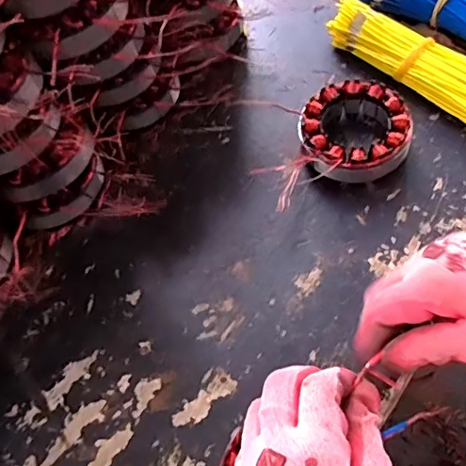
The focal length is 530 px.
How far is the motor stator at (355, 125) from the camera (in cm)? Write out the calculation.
Edges: (297, 131), (412, 131)
Actual span: about 9.4 cm
Span in pixels = 412 - 297 = 115 px
Depth = focal length * actual span / span in pixels = 530 * 9.4 / 115 = 43.3 cm
